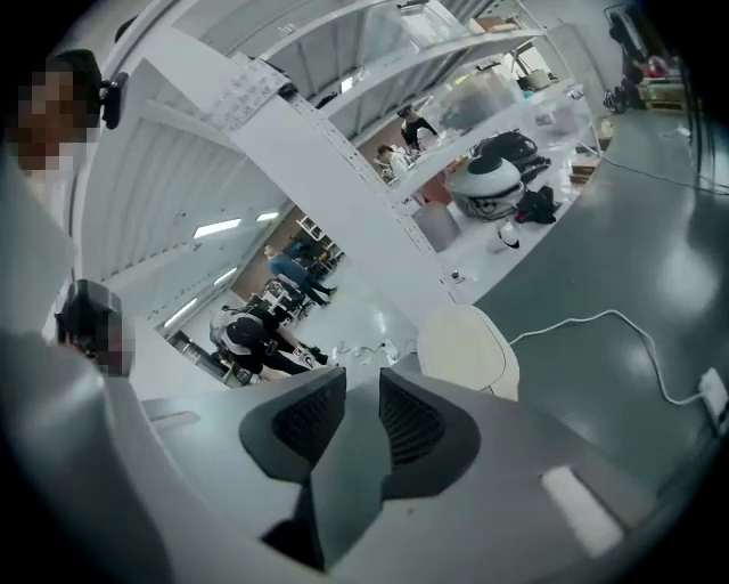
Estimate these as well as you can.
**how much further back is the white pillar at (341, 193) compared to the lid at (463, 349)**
roughly 13 cm

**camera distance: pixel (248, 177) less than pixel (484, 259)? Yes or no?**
no

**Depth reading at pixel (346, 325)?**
roughly 245 cm

